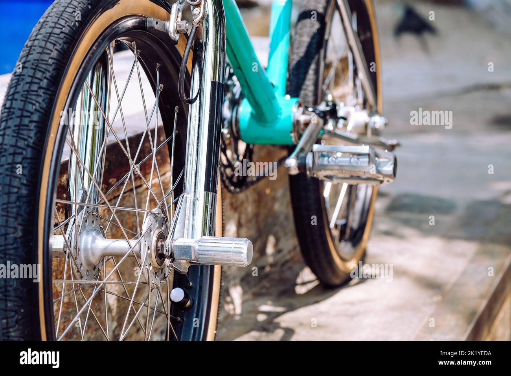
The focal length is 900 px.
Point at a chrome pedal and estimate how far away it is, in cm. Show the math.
Position in the image: (352, 164)
Opposite edges: (306, 161), (395, 168)
Apparent size = √((395 − 306)² + (168 − 161)²) = 89 px
Actual size ≈ 10.0 cm
Distance = focal length × actual size ÷ apparent size = 900 × 10.0 ÷ 89 = 101.1 cm
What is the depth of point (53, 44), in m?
0.668
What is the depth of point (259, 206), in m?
1.229
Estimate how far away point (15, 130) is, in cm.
64.6
